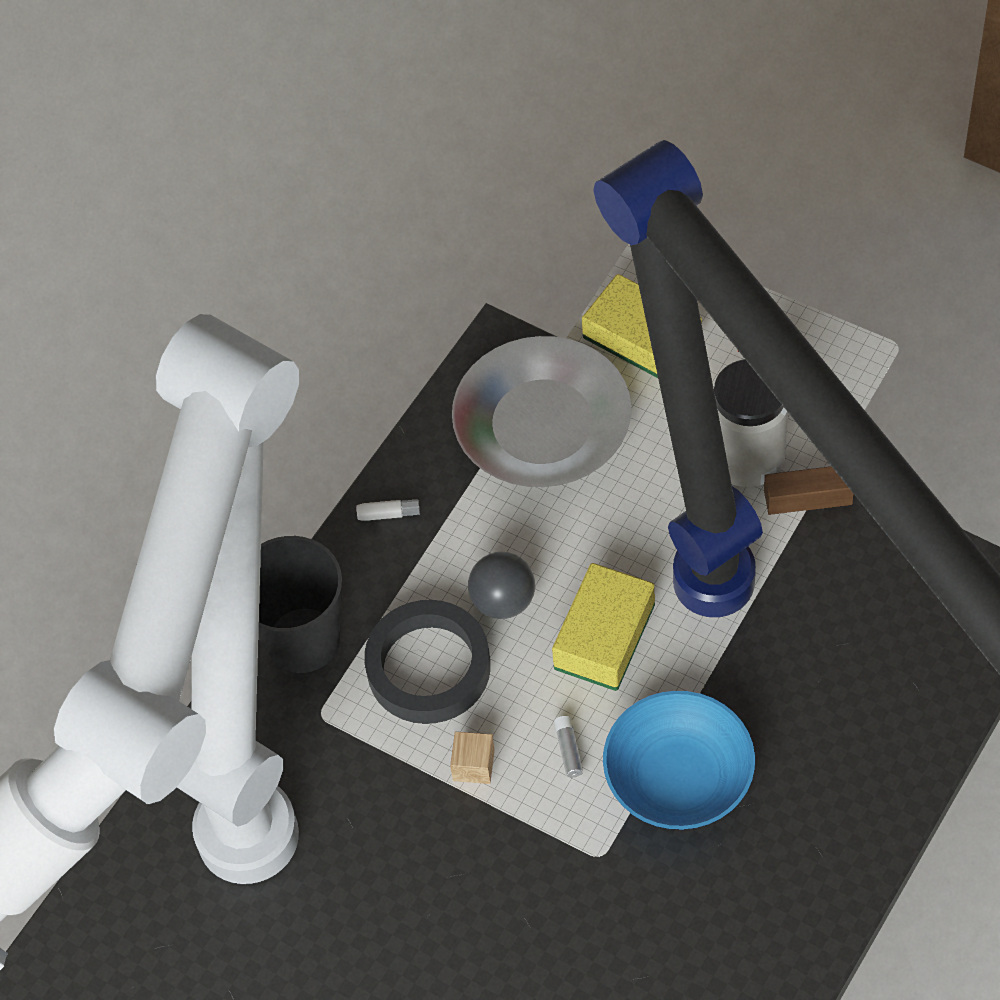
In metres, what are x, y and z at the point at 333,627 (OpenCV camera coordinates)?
(-0.137, 0.105, 2.056)

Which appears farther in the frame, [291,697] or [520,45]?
[520,45]

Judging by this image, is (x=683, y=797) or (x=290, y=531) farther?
(x=290, y=531)

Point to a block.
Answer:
(805, 490)

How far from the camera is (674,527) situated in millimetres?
2033

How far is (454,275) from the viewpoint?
344.7 centimetres

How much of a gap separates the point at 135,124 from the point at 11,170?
189 millimetres

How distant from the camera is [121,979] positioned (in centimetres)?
197.3

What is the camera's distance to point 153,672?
1518 millimetres

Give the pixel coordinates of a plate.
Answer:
(541, 411)

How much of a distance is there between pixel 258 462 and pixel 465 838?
1.604 feet

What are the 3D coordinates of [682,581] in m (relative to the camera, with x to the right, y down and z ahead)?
(0.152, 0.068, 2.085)

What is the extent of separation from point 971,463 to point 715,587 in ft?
4.091

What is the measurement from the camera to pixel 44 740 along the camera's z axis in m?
3.120

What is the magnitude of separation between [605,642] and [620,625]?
20 millimetres

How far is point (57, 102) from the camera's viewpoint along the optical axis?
3.649 metres

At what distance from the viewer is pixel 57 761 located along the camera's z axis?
1525 millimetres

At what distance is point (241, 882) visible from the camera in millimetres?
2001
